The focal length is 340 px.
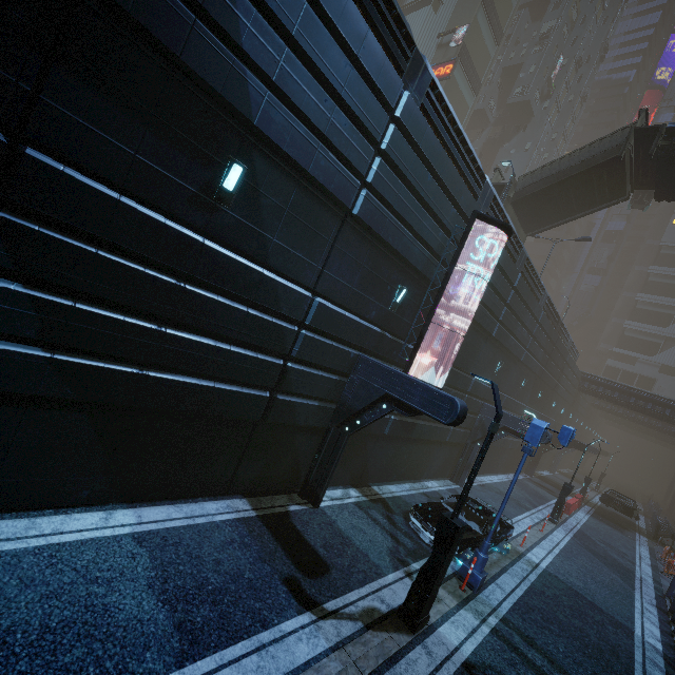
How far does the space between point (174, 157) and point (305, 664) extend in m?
9.02

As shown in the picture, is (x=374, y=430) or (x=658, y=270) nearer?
(x=374, y=430)

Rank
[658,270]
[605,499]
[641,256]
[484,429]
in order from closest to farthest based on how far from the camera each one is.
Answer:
[484,429] → [605,499] → [658,270] → [641,256]

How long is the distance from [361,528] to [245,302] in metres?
7.77

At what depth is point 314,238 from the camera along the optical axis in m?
8.59

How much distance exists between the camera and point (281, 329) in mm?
8461

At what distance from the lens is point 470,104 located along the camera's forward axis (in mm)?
37562

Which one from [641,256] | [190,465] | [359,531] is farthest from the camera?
[641,256]

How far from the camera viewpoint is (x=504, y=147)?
1836 inches

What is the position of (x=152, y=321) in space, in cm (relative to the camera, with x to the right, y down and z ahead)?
(-361, -32, 659)

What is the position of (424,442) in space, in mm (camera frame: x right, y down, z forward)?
(4226, 5096, 16391)

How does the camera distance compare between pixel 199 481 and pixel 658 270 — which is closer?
pixel 199 481

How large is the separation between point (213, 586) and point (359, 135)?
1022 centimetres

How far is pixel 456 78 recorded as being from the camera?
34.7m

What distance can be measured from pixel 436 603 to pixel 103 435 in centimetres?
871

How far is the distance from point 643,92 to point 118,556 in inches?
4147

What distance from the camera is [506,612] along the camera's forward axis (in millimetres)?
9406

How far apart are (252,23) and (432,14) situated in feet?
130

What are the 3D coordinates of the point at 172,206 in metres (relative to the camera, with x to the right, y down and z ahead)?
(-3.06, -2.43, 6.26)

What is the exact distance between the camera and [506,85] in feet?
161

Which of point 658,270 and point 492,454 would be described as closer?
point 492,454

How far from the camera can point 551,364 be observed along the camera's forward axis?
89.0ft

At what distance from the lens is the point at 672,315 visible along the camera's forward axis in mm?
64500
